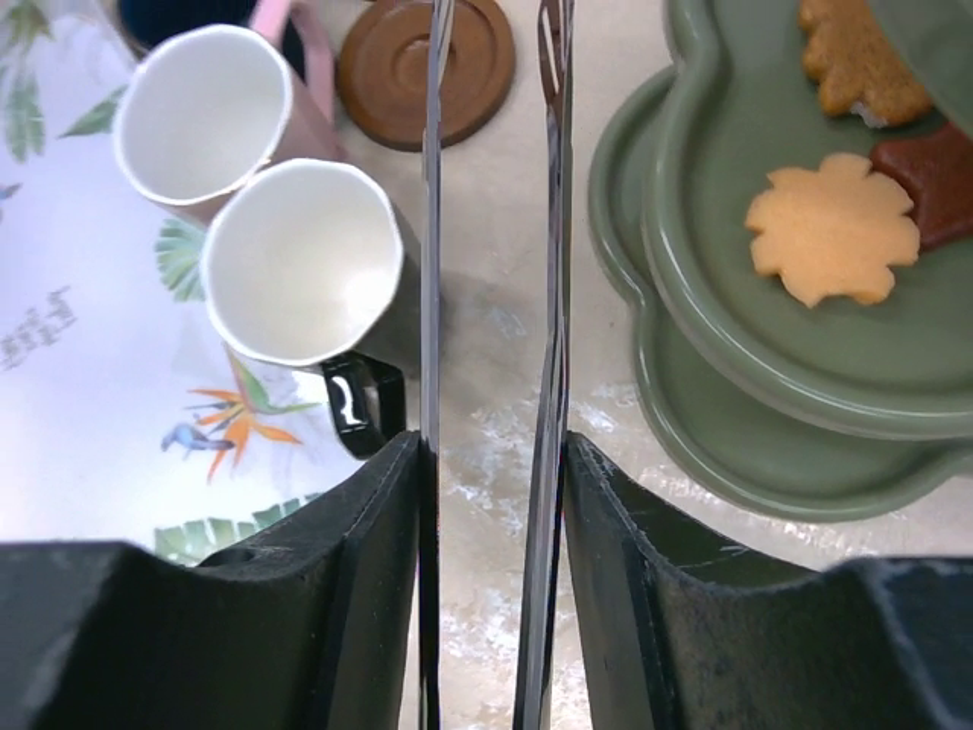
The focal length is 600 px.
Which direction and how far sideways to align the fingertips with the cream cup at (306, 266) (cm)? Round it.
Answer: 8 centimetres to the left
Measure the gap from the fingertips to the pinkish-white cup at (199, 114). Use cm. Round it.
Answer: 23 centimetres
After a 5.2 centimetres push forward along its pointing axis, is the end effector still shy of the cream cup at (306, 266)?
Answer: Yes
